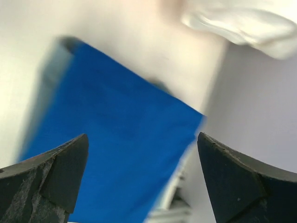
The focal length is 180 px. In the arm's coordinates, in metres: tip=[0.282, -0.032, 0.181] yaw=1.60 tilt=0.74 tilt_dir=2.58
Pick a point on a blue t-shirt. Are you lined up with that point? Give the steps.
Blue t-shirt: pixel (116, 140)
Going straight down, the gripper lands at: (100, 102)
Error right in the image ≈ 0.021 m
Error up in the image ≈ -0.063 m
Image right, in the arm's axes = (cos(yaw), sin(yaw)) = (cos(1.60), sin(1.60)) = (-0.029, 1.000)
Image up, in the arm's axes = (-sin(yaw), cos(yaw)) = (-1.000, -0.029)
Move = error right · image right + error up · image up = 0.021 · (-0.029, 1.000) + (-0.063) · (-1.000, -0.029) = (0.062, 0.023) m
Goal = tip + move = (0.282, -0.032) + (0.062, 0.023) = (0.344, -0.009) m
Length of the move = √(0.062² + 0.023²) = 0.066 m
Lined up (within 0.02 m)? 0.066 ≥ 0.02, so no
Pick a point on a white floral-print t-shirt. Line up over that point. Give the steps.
White floral-print t-shirt: pixel (241, 23)
Going straight down, the gripper lands at: (100, 102)
Error right in the image ≈ 0.168 m
Error up in the image ≈ 0.111 m
Image right, in the arm's axes = (cos(yaw), sin(yaw)) = (cos(1.60), sin(1.60)) = (-0.029, 1.000)
Image up, in the arm's axes = (-sin(yaw), cos(yaw)) = (-1.000, -0.029)
Move = error right · image right + error up · image up = 0.168 · (-0.029, 1.000) + 0.111 · (-1.000, -0.029) = (-0.116, 0.165) m
Goal = tip + move = (0.282, -0.032) + (-0.116, 0.165) = (0.166, 0.133) m
Length of the move = √((-0.116)² + 0.165²) = 0.202 m
Lined up before the move (within 0.02 m)? 0.202 ≥ 0.02, so no
